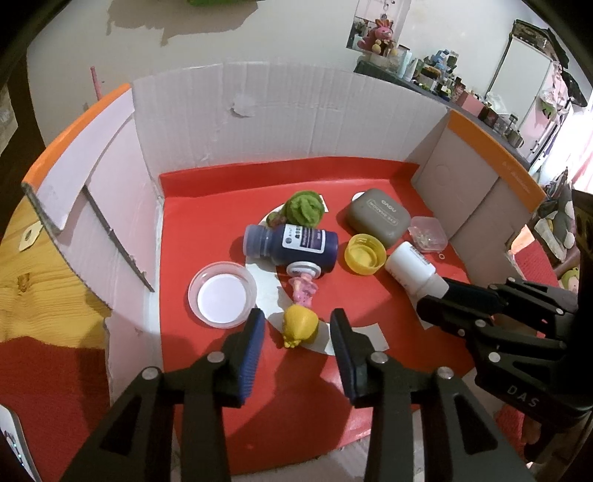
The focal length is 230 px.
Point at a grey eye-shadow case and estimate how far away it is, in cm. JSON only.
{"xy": [378, 217], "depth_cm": 16.8}
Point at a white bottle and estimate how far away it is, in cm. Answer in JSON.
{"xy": [410, 269], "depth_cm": 14.1}
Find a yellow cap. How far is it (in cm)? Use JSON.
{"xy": [365, 254], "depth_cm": 16.3}
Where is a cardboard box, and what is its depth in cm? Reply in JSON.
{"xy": [282, 111], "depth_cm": 14.7}
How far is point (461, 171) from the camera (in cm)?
16.8
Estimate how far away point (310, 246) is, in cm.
13.3
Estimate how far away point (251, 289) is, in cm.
13.2
